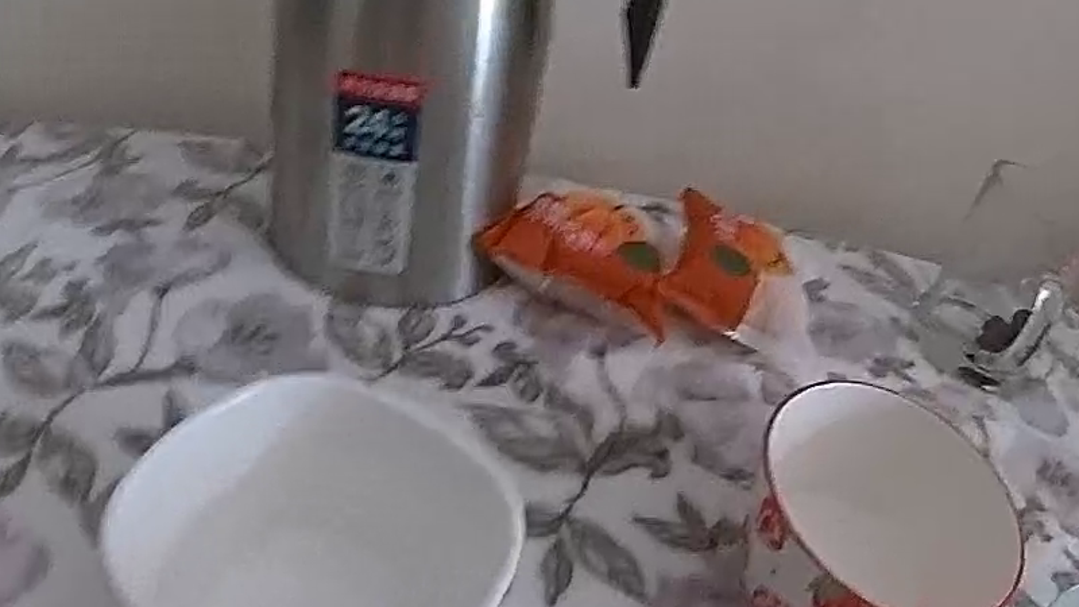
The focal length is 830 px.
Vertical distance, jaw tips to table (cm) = 12.9
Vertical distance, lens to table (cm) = 24.6
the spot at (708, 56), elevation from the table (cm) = 8.7
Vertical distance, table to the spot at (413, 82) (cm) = 11.2
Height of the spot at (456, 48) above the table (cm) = 12.5
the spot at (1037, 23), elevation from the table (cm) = 18.2
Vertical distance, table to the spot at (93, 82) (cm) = 2.3
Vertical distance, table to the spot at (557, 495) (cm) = 0.0
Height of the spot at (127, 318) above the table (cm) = 0.0
